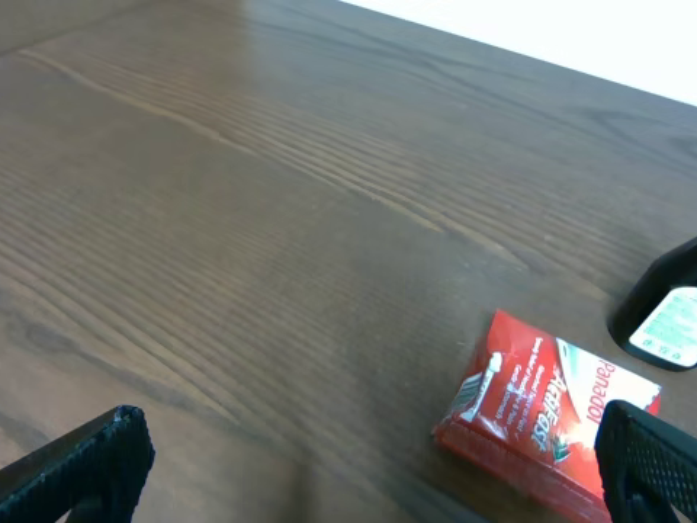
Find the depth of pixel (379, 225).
33.0 centimetres.
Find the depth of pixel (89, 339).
25.5 centimetres.
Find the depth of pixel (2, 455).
21.2 centimetres.
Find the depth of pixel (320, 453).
22.1 centimetres.
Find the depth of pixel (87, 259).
29.2 centimetres.
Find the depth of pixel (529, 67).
52.9 centimetres.
